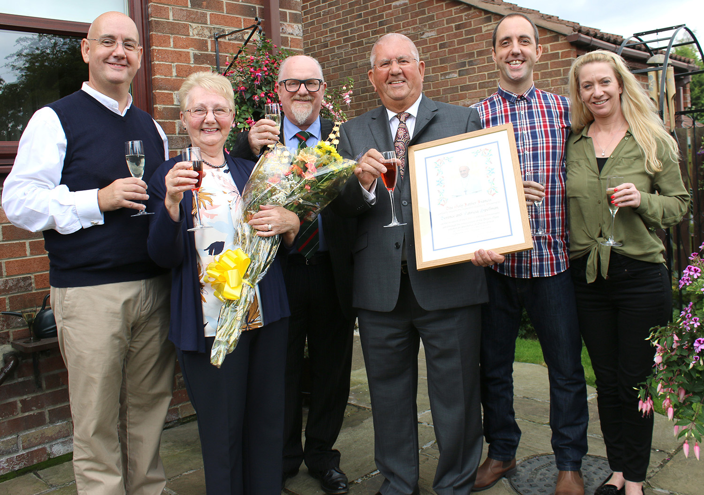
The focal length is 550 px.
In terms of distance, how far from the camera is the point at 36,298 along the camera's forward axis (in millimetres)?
3537

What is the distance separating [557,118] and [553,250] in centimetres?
73

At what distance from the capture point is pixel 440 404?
113 inches

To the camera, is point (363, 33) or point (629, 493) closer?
point (629, 493)

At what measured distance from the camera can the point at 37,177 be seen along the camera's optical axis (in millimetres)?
2432

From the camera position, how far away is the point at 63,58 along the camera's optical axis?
376 cm

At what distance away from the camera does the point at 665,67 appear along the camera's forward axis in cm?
513

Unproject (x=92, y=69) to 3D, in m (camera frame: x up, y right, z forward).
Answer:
(0.84, -1.23, 2.63)

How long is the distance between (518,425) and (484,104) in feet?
7.40

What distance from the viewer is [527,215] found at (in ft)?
8.27

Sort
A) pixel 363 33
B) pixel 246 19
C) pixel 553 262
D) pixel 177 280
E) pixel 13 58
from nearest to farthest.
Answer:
pixel 177 280 < pixel 553 262 < pixel 13 58 < pixel 246 19 < pixel 363 33

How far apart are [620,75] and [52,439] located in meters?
4.00

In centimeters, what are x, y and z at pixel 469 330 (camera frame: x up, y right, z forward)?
(-42, 60, 282)

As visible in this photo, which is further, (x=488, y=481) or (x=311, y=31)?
(x=311, y=31)

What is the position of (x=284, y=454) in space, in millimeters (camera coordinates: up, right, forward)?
(-1224, -401, 3275)

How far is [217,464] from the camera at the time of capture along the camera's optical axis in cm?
243

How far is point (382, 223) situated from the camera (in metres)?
2.84

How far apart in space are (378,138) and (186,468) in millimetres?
2357

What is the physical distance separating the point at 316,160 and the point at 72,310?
1.32 m

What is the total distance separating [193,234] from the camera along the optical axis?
2.43 meters

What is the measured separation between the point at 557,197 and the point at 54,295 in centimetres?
257

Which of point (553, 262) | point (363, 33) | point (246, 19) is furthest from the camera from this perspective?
point (363, 33)
